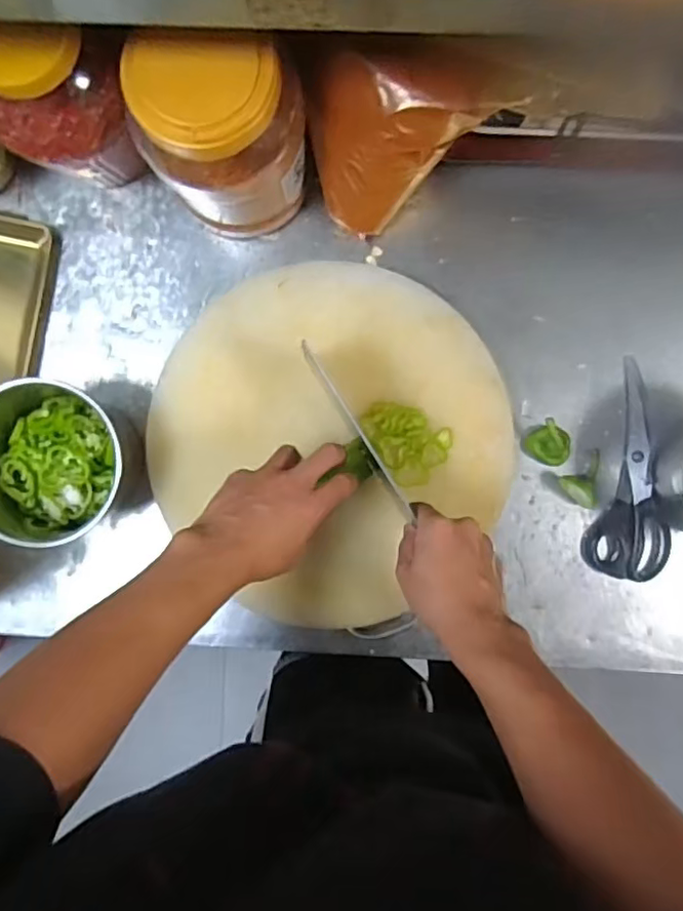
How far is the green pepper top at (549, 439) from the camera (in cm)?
63.1
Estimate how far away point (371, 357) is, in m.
0.610
